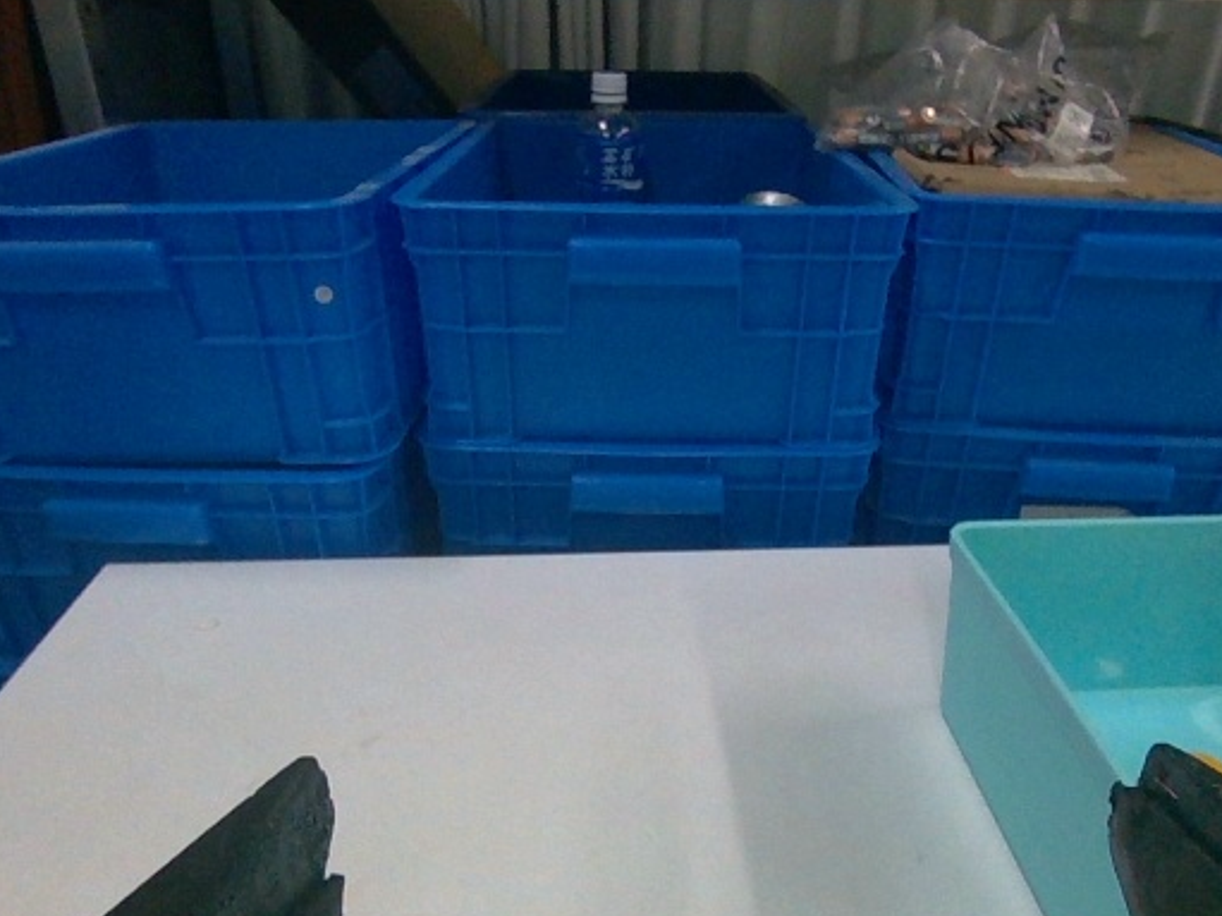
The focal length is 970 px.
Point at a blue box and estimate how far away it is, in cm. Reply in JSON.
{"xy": [685, 319], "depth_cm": 60.8}
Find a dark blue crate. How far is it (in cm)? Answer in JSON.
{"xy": [1062, 314], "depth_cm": 64.5}
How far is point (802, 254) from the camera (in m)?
0.59
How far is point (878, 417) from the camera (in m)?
0.70
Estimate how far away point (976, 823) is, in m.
0.43
